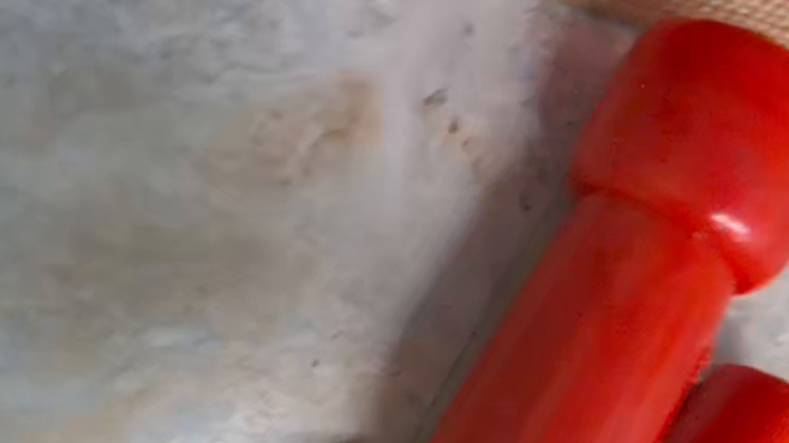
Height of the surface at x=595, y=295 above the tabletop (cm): 2.8
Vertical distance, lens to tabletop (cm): 14.4
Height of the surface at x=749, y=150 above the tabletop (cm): 3.6
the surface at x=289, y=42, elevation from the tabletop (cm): 0.0
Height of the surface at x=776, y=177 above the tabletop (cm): 3.8
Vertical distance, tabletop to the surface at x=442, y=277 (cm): 0.0
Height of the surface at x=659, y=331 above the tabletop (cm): 3.3
